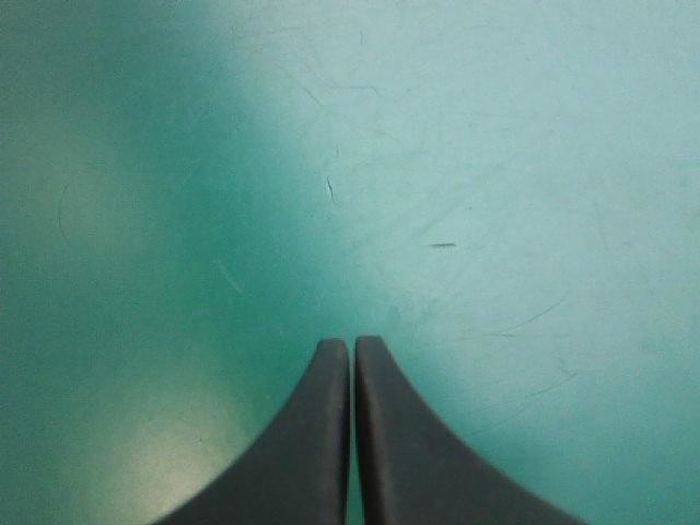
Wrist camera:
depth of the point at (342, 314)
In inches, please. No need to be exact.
about 9in
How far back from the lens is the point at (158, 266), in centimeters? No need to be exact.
about 23cm
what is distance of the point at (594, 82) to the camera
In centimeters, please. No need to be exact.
about 23cm
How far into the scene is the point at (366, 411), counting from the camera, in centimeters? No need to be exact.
about 9cm
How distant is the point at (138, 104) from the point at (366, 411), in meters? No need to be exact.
about 0.21m
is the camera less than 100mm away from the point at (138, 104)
nope
